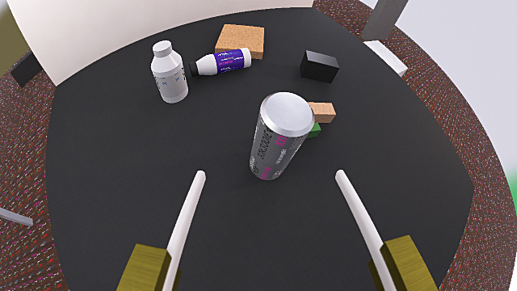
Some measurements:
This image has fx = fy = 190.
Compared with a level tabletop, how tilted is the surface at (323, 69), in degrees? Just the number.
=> 89
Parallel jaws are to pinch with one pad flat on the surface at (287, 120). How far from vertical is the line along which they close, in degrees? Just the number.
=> 0
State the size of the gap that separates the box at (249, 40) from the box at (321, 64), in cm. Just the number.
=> 9.0
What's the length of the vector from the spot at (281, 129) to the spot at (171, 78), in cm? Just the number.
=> 21.7
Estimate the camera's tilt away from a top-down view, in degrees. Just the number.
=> 28
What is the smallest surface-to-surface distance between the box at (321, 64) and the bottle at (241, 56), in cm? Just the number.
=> 11.2
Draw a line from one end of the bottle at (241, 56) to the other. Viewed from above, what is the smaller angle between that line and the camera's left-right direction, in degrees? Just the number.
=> 24
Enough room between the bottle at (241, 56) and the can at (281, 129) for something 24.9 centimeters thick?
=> No.
